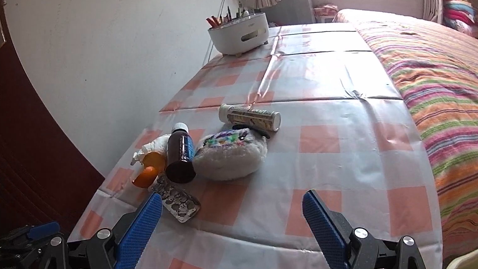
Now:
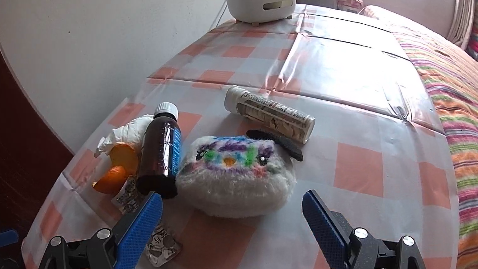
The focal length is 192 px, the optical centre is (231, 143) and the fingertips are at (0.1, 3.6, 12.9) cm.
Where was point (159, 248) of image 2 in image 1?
[184, 211]
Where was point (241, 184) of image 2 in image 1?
[230, 151]
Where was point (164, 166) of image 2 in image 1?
[184, 156]
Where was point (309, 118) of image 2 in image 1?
[274, 112]
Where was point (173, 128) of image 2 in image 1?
[187, 136]
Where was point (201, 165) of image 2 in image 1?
[206, 147]
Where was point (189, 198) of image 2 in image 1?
[202, 171]
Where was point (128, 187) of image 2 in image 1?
[159, 180]
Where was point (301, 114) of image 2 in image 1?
[268, 111]
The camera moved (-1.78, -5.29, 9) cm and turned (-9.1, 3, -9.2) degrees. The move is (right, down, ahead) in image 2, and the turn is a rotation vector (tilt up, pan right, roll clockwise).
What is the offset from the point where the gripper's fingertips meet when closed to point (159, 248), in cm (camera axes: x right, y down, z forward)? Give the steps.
Match in image 1: (184, 211)
Lens distortion: too large to triangulate
Depth by eye ≈ 13.7 cm
Right of the camera ≈ -6.2 cm
Down from the camera ≈ 9.0 cm
Offset = (right, down, depth) - fingertips = (-6.2, 9.0, 13.7) - (0.1, 3.6, 12.9) = (-6.3, 5.4, 0.8) cm
If I closed now, would that point be between the fingertips? no
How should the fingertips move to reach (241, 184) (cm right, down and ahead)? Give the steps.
Match in image 1: (230, 151)
Lens distortion: small
With the camera's turn undone = (230, 151) rotated by (9.1, -3, 9.2) degrees = (221, 119)
Shift in y = 119 - 184 = -65 px
Pixels from centre = 119 - 143 = -24 px
Depth = (focal length * move down - pixels from centre * move ahead) / shift = (192 * (-5.29) - (-24) * 9) / (-65) = (-1015.68 - (-216)) / (-65) = -799.68 / (-65) = 12.3 cm
Right of the camera = (x - centre x) * depth / focal length = (241 - 231) * 12.3 / 192 = 0.6 cm
Down from the camera = (y - centre y) * depth / focal length = (184 - 143) * 12.3 / 192 = 2.6 cm
Offset = (right, down, depth) - fingertips = (0.6, 2.6, 12.3) - (0.1, 3.6, 12.9) = (0.5, -1.0, -0.6) cm
If I closed now, would that point be between the fingertips? maybe
